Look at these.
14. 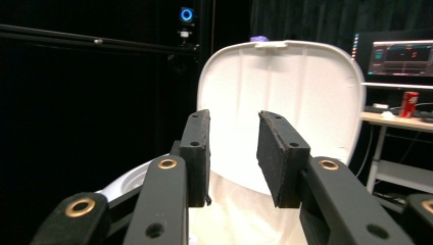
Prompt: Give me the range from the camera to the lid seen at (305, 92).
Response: roughly 20.5 centimetres

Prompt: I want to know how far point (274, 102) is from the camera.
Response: roughly 22.3 centimetres

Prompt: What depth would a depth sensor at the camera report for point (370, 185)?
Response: roughly 156.1 centimetres

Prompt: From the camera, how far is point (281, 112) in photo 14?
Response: roughly 22.1 centimetres

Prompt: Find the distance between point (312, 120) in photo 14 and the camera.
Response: roughly 20.4 centimetres

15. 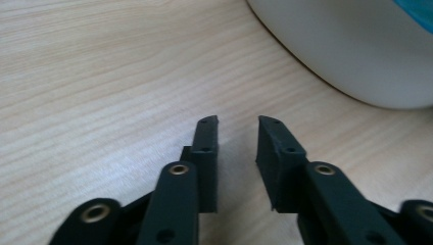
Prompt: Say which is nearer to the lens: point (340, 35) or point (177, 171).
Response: point (177, 171)

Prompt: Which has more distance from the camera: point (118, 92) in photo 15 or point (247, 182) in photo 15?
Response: point (118, 92) in photo 15

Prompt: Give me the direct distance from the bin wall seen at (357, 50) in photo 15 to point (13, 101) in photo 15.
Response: roughly 18.6 centimetres

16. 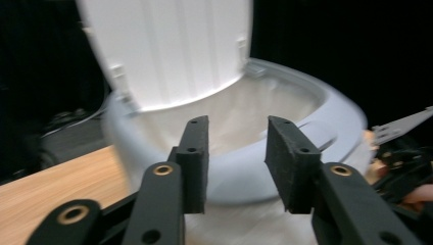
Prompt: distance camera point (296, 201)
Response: roughly 7.9 centimetres

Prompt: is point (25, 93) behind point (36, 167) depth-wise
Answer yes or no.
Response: yes

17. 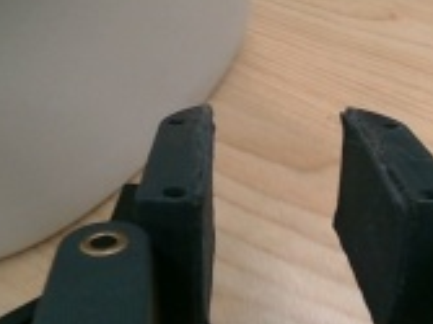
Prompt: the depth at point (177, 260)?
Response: roughly 7.7 centimetres

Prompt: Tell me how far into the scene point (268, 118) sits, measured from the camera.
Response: roughly 20.6 centimetres

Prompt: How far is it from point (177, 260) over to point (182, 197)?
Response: roughly 0.9 centimetres

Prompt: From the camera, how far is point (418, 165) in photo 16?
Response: roughly 32.3 centimetres

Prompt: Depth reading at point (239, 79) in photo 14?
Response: roughly 24.3 centimetres

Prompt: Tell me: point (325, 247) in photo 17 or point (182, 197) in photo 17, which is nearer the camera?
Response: point (182, 197) in photo 17

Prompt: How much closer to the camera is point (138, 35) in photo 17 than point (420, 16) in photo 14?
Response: 131.4 centimetres

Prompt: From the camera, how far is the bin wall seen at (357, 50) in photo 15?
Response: roughly 11.0 centimetres

